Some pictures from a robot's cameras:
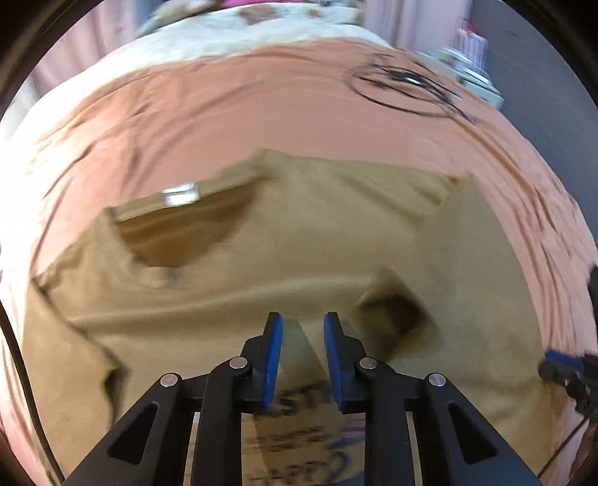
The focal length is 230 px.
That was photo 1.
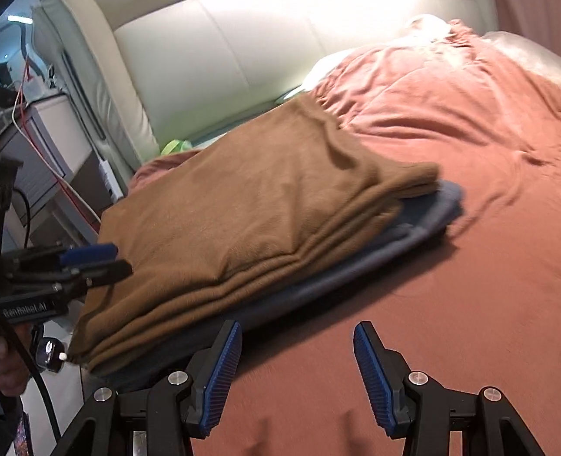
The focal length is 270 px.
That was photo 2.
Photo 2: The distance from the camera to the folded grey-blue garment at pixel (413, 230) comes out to 19.1 cm.
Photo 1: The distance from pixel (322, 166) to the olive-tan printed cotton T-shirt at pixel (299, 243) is 7.9 cm.
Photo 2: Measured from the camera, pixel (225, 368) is 8.2 cm away.
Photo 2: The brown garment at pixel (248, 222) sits 20.7 cm from the camera.
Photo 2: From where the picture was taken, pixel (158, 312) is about 17.1 cm away.
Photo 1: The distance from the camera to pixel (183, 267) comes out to 14.2 cm.
